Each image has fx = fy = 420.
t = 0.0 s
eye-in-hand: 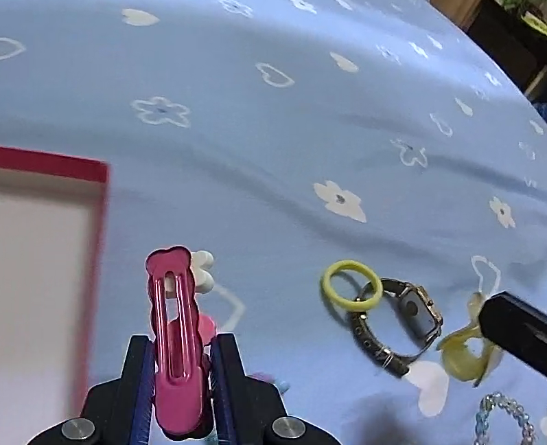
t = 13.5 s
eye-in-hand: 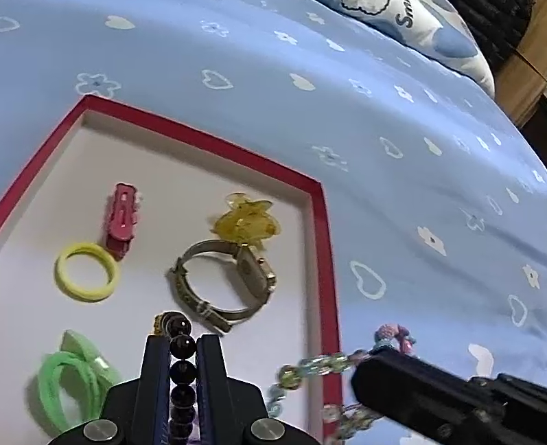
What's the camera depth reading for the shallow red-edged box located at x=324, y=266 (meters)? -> 0.305 m
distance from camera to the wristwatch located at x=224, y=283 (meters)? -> 0.276 m
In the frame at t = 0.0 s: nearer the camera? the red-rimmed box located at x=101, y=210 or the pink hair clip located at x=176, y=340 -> The pink hair clip
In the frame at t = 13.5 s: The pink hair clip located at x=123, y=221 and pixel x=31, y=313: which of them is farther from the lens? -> The pink hair clip located at x=123, y=221
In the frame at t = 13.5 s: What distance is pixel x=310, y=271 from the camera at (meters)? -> 0.316 m
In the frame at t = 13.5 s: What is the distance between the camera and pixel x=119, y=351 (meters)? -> 0.208 m
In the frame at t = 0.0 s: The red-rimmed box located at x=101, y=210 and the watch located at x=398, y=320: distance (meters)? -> 0.183 m
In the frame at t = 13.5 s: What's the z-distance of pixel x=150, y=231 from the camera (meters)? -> 0.275 m
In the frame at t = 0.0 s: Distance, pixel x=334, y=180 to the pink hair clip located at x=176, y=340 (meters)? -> 0.217 m
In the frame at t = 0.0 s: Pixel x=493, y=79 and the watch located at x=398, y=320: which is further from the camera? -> Pixel x=493, y=79
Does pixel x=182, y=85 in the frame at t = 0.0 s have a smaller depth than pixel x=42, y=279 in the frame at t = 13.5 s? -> No
